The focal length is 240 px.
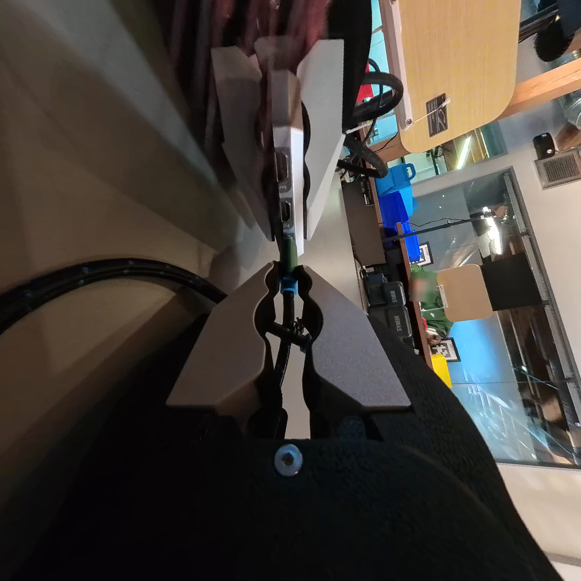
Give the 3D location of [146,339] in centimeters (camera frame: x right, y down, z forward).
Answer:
(-5.4, 1.8, 9.2)

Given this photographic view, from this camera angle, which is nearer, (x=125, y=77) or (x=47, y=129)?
(x=47, y=129)

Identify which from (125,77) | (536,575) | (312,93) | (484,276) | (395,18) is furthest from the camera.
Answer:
(484,276)

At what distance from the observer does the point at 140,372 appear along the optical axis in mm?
88

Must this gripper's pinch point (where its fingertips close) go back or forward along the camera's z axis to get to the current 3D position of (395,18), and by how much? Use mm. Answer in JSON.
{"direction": "forward", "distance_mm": 276}

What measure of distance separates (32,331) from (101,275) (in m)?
0.023

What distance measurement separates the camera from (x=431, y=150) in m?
3.886

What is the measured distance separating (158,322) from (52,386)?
0.036 m

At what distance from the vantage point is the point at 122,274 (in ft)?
0.283

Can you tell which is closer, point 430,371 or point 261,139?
point 430,371

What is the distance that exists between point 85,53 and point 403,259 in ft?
6.086

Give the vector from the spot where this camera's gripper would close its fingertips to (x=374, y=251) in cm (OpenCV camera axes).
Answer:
(23.1, -9.3, 51.7)

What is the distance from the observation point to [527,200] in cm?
317.0

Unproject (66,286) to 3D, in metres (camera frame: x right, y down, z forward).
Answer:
(-0.065, -0.001, 0.071)

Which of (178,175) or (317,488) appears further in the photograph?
(178,175)

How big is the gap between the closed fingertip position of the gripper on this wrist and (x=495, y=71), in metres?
0.686

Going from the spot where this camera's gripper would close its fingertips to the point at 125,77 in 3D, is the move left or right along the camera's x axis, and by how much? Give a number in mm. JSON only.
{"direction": "left", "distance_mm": 71}

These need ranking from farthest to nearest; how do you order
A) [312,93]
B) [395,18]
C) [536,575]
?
1. [395,18]
2. [312,93]
3. [536,575]

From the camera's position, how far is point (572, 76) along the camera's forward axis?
2082 millimetres

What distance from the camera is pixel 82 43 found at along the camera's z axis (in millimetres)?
91

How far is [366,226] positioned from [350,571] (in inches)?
28.12

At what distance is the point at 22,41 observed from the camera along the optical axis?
2.93 inches

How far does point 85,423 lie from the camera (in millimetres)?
71

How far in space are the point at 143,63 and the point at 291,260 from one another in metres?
0.117

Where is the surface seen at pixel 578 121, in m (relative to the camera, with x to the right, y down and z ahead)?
(2.773, -1.630, 2.347)

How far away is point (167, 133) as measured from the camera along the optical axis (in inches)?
4.76
